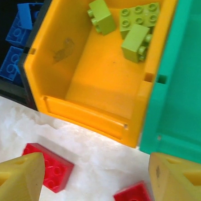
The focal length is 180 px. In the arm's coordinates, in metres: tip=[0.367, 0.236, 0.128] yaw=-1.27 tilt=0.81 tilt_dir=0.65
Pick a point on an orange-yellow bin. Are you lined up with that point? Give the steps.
Orange-yellow bin: at (87, 111)
Spot straight below the gripper: (130, 154)
Gap right in the picture: about -0.034 m
Gap up in the picture: about 0.042 m
Picture right, in the arm's axes = (cos(yaw), sin(yaw)) = (cos(-1.27), sin(-1.27)) = (0.296, -0.955)
Picture up, in the arm's axes = (-sin(yaw), cos(yaw)) = (0.955, 0.296)
Move = gap right * picture right + gap up * picture up = -0.034 * (0.296, -0.955) + 0.042 * (0.955, 0.296) = (0.030, 0.045) m
Target = tip + move = (0.367, 0.236) + (0.030, 0.045) = (0.397, 0.281) m
Distance to move = sqrt(0.030^2 + 0.045^2) = 0.054 m
Lined up (within 0.02 m)? 0.054 >= 0.02, so no
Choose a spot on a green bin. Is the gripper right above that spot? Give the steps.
Green bin: at (195, 74)
Spot straight below the gripper: (130, 154)
Gap right in the picture: about 0.076 m
Gap up in the picture: about 0.083 m
Picture right, in the arm's axes = (cos(yaw), sin(yaw)) = (cos(-1.27), sin(-1.27)) = (0.296, -0.955)
Picture up, in the arm's axes = (-sin(yaw), cos(yaw)) = (0.955, 0.296)
Move = gap right * picture right + gap up * picture up = 0.076 * (0.296, -0.955) + 0.083 * (0.955, 0.296) = (0.102, -0.048) m
Target = tip + move = (0.367, 0.236) + (0.102, -0.048) = (0.469, 0.188) m
Distance to move = sqrt(0.102^2 + (-0.048)^2) = 0.113 m
Lined up (within 0.02 m)? 0.113 >= 0.02, so no
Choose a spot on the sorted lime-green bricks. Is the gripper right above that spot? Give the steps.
Sorted lime-green bricks: at (136, 29)
Spot straight below the gripper: (130, 154)
Gap right in the picture: about 0.020 m
Gap up in the picture: about 0.132 m
Picture right, in the arm's axes = (cos(yaw), sin(yaw)) = (cos(-1.27), sin(-1.27)) = (0.296, -0.955)
Picture up, in the arm's axes = (-sin(yaw), cos(yaw)) = (0.955, 0.296)
Move = gap right * picture right + gap up * picture up = 0.020 * (0.296, -0.955) + 0.132 * (0.955, 0.296) = (0.132, 0.020) m
Target = tip + move = (0.367, 0.236) + (0.132, 0.020) = (0.499, 0.256) m
Distance to move = sqrt(0.132^2 + 0.020^2) = 0.134 m
Lined up (within 0.02 m)? 0.134 >= 0.02, so no
